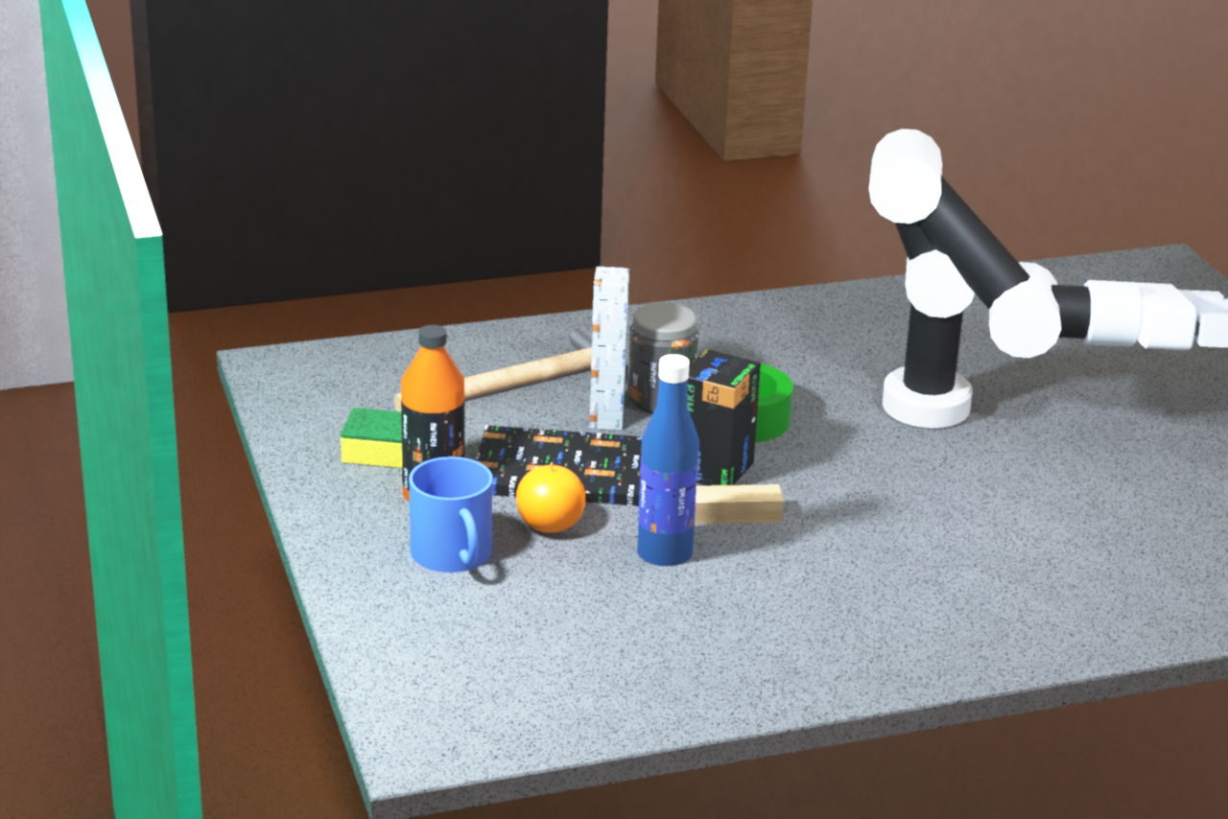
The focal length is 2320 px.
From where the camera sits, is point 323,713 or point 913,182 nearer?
point 913,182

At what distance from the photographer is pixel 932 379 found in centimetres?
274.1

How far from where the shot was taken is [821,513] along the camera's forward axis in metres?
2.58

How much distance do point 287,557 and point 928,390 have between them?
2.598 feet

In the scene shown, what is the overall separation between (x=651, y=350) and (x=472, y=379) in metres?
0.22

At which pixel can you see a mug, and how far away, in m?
[451,514], 2.415 m

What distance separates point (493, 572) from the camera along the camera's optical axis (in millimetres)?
2453

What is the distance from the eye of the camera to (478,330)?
9.640ft

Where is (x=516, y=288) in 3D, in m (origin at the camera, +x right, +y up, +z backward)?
(-0.192, 0.240, -4.594)

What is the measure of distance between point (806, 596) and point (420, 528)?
1.345 ft

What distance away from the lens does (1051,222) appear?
195.04 inches

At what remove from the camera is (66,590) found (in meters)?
3.62

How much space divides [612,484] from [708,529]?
0.13 metres

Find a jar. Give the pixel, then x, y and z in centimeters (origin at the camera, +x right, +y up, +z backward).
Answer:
(654, 342), at (4.8, 7.8, -271.6)

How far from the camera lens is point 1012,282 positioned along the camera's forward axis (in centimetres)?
263.6

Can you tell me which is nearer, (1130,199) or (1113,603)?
(1113,603)

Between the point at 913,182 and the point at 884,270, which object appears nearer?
the point at 913,182

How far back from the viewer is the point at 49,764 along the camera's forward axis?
10.617 ft

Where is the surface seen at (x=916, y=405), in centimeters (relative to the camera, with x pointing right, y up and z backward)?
(35.6, 0.5, -273.7)
